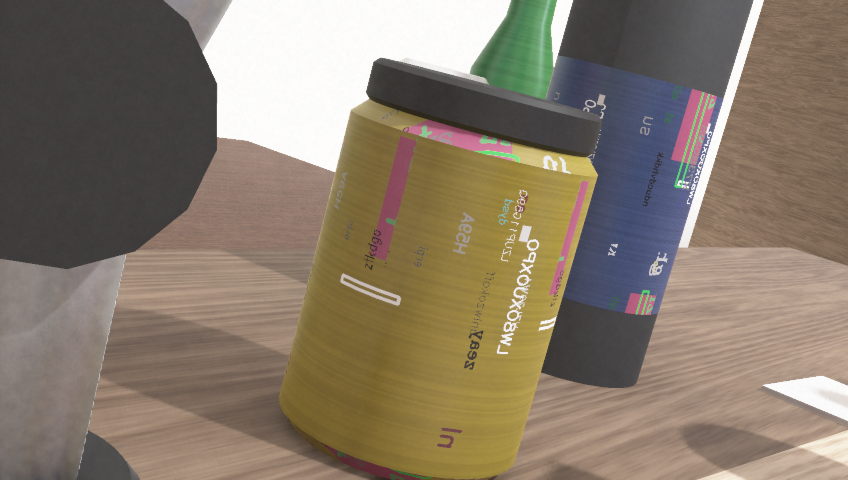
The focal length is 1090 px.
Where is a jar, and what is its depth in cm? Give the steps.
Position in the image: (438, 275)
Edge pixels: (316, 249), (557, 313)
Span in pixels = √((557 − 316)² + (313 − 249)²) = 249 px
Physical span ≈ 8.6 cm
Depth = focal length × physical span ÷ span in pixels = 1090 × 8.6 ÷ 249 = 37.6 cm
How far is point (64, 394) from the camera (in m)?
0.212
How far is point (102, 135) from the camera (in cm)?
19.1
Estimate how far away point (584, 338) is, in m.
0.544
